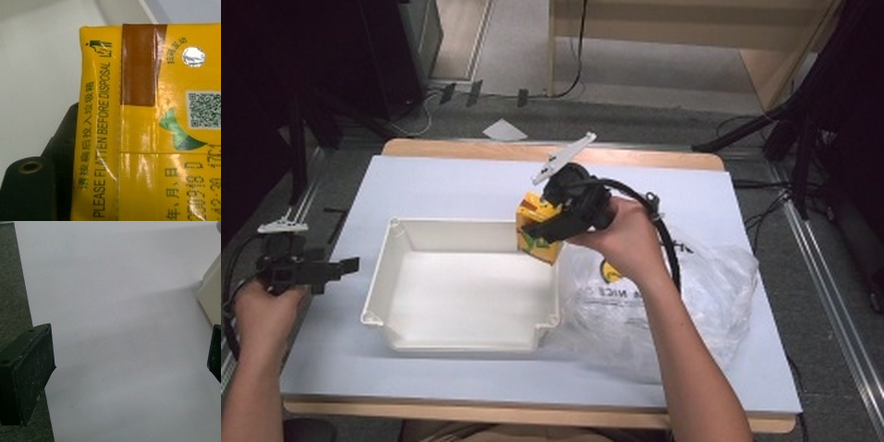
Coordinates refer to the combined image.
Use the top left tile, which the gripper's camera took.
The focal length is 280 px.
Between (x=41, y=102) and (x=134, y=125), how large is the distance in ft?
0.795

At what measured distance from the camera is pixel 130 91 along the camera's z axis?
0.256 feet

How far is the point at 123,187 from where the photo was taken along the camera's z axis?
2.76 inches

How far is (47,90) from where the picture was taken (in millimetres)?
308

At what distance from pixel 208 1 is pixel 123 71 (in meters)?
0.322

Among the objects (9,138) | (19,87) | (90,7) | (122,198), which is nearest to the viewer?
(122,198)

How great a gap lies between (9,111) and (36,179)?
25.1 centimetres

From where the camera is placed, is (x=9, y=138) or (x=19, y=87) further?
(x=19, y=87)

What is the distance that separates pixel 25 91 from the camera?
309 millimetres

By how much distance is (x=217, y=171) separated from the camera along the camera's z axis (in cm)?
6.9

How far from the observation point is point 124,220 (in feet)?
0.221

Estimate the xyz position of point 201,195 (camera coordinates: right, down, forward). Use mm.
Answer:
(23, 21, 67)

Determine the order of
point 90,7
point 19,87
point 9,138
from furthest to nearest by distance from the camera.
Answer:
point 90,7
point 19,87
point 9,138

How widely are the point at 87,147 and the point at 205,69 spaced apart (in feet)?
0.132

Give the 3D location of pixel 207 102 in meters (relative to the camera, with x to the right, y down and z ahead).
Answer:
(0.027, -0.002, 0.075)

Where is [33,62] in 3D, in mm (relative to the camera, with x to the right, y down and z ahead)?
(-87, -55, 322)

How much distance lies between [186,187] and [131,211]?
1.5 centimetres

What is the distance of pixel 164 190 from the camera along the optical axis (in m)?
0.069

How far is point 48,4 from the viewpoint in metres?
0.347

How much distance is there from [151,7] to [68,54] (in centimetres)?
12.1

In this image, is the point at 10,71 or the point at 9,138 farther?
the point at 10,71

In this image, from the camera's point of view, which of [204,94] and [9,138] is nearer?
[204,94]

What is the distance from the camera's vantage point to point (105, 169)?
0.240 ft
